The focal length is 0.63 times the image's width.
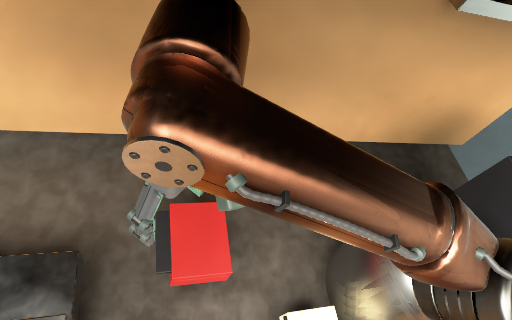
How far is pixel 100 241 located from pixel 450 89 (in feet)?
3.04

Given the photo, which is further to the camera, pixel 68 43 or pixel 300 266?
pixel 300 266

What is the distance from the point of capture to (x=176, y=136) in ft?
0.57

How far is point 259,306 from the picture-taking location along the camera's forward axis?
73.0 centimetres

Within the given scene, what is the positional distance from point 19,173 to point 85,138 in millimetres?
163

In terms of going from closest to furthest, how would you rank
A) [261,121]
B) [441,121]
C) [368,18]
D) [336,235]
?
[261,121], [336,235], [368,18], [441,121]

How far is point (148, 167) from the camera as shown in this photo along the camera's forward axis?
0.19 m

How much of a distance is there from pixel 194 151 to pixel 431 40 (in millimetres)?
703

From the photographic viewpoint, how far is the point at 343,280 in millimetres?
725

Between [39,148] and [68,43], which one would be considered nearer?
[68,43]

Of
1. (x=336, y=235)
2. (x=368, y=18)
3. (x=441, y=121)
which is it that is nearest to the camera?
(x=336, y=235)

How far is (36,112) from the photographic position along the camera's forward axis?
26.80 inches

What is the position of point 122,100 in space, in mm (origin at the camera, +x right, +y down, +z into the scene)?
(-282, -126, 693)

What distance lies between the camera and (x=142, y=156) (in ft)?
0.59

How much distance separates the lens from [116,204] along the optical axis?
769 millimetres

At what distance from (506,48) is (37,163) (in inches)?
44.15

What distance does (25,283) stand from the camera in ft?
1.92

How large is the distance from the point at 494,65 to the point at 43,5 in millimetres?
953

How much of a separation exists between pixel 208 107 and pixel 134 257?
63.1 cm

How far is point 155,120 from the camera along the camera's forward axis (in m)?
0.17

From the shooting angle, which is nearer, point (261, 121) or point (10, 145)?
point (261, 121)

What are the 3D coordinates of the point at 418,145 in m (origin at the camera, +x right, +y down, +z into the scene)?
(0.588, -0.052, 1.188)

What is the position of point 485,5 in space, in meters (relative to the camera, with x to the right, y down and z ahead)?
(0.413, -0.278, 0.591)
